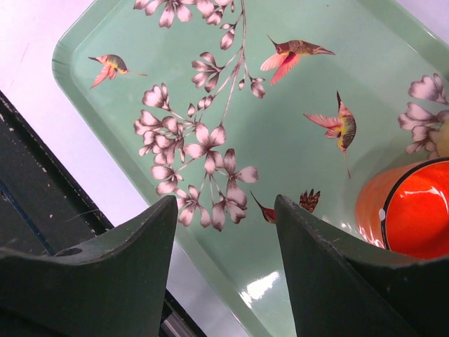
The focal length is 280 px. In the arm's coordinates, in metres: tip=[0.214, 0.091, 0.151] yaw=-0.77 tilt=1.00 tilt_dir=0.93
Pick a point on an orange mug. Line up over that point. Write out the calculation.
Orange mug: at (403, 203)
Spot straight below the gripper: (252, 199)
Error right in the image ≈ 0.136 m
Error up in the image ≈ -0.004 m
Image right, in the arm's axes = (cos(yaw), sin(yaw)) = (cos(-0.77), sin(-0.77)) = (0.718, -0.696)
Image up, in the arm's axes = (-sin(yaw), cos(yaw)) = (0.696, 0.718)
Move = error right × image right + error up × image up = 0.136 × (0.718, -0.696) + (-0.004) × (0.696, 0.718) = (0.095, -0.098) m
Goal = tip + move = (0.214, 0.091) + (0.095, -0.098) = (0.309, -0.007) m
Distance to move = √(0.095² + (-0.098)²) = 0.136 m
Lined up before the move (within 0.02 m)? 0.136 ≥ 0.02, so no
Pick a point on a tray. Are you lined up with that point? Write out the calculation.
Tray: at (372, 53)
Spot straight below the gripper: (252, 199)
Error right in the image ≈ 0.119 m
Error up in the image ≈ 0.140 m
Image right, in the arm's axes = (cos(yaw), sin(yaw)) = (cos(-0.77), sin(-0.77)) = (0.718, -0.696)
Image up, in the arm's axes = (-sin(yaw), cos(yaw)) = (0.696, 0.718)
Move = error right × image right + error up × image up = 0.119 × (0.718, -0.696) + 0.140 × (0.696, 0.718) = (0.183, 0.018) m
Goal = tip + move = (0.214, 0.091) + (0.183, 0.018) = (0.397, 0.109) m
Distance to move = √(0.183² + 0.018²) = 0.184 m
Lined up (within 0.02 m)? 0.184 ≥ 0.02, so no
